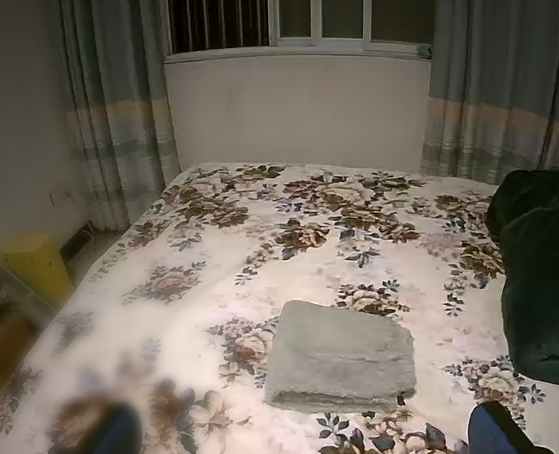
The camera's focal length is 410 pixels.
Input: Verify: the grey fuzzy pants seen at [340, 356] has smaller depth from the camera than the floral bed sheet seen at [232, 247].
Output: yes
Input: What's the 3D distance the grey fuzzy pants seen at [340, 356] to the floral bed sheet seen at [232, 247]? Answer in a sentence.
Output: The distance of the grey fuzzy pants seen at [340, 356] from the floral bed sheet seen at [232, 247] is about 0.59 meters.
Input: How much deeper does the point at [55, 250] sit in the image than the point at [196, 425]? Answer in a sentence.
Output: Subtracting the depth of the point at [196, 425] from that of the point at [55, 250] gives 1.01 meters.
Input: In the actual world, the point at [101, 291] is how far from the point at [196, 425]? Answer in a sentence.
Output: Going straight from the point at [101, 291] to the point at [196, 425] covers 0.60 meters.
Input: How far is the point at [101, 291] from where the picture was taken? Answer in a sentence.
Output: In camera coordinates, the point at [101, 291] has a depth of 1.14 meters.
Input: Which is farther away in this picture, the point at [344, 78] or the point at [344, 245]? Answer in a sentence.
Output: Depth comparison of the point at [344, 78] and the point at [344, 245]: the farther is the point at [344, 78].
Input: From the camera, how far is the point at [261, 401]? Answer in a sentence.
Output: The z-distance from the camera to the point at [261, 401] is 0.76 meters.
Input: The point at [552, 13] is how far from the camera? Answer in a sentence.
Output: The point at [552, 13] lies at roughly 1.24 meters from the camera.
